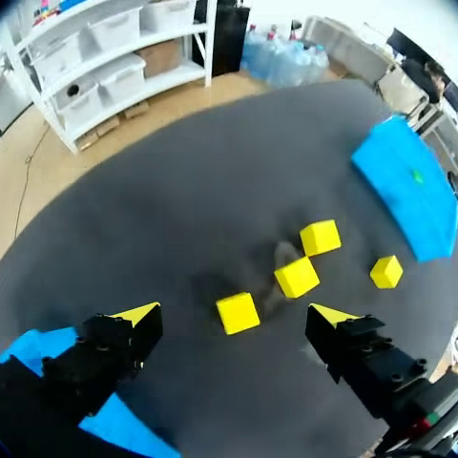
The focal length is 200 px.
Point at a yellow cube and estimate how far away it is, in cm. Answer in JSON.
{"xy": [238, 312], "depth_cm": 16.4}
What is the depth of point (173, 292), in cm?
18.8
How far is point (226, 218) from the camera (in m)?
0.215
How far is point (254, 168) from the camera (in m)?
0.238
